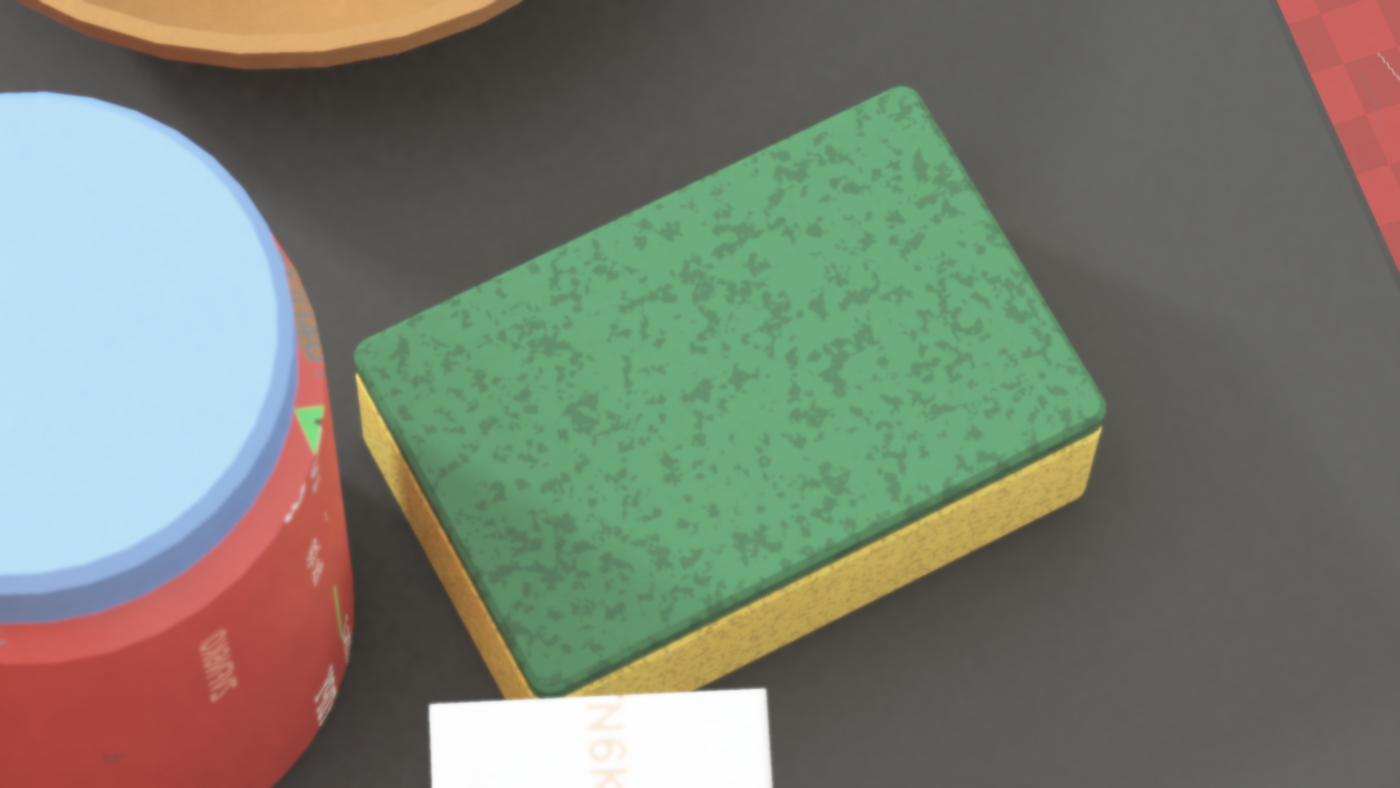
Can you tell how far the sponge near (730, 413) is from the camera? 700 mm.
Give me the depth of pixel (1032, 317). 707 mm.
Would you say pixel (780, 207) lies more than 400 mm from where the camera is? Yes.
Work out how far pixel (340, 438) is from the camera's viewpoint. 733 mm.
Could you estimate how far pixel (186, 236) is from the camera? 622 mm.
